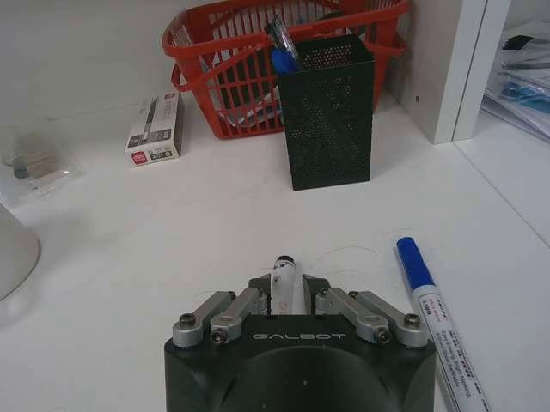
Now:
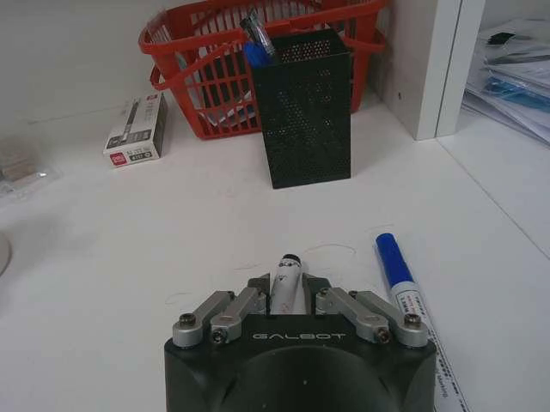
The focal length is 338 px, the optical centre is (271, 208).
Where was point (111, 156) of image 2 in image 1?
[132, 155]
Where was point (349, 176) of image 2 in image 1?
[368, 179]
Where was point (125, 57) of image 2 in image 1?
[144, 55]
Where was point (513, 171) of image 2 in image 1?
[530, 176]
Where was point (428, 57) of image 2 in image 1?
[449, 63]
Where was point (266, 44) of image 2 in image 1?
[290, 49]
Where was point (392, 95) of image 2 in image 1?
[409, 98]
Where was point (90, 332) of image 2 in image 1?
[121, 327]
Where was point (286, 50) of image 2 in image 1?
[308, 54]
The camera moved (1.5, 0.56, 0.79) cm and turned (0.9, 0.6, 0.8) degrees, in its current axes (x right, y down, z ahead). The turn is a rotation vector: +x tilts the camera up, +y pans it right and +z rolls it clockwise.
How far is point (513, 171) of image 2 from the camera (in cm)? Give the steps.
Match in image 1: (530, 176)
Lens distortion: small
Without the rotation = (530, 176) rotated by (-0.9, -0.6, -0.8) degrees = (524, 178)
Disparity in x = 524 - 513 = 11 px
Pixels from centre = 524 - 271 = 253 px
Depth = (focal length · move right - pixels from centre · move ahead) / disparity = (338 · 1.5 - 253 · 0.79) / 11 = (507 - 199.87) / 11 = 307.13 / 11 = 27.9 cm
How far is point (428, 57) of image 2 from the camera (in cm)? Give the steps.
Match in image 1: (449, 63)
Lens distortion: small
Without the rotation = (449, 63) rotated by (-0.9, -0.6, -0.8) degrees = (441, 68)
Disparity in x = 441 - 428 = 13 px
Pixels from centre = 441 - 271 = 170 px
Depth = (focal length · move right - pixels from centre · move ahead) / disparity = (338 · 1.5 - 170 · 0.79) / 13 = (507 - 134.3) / 13 = 372.7 / 13 = 28.7 cm
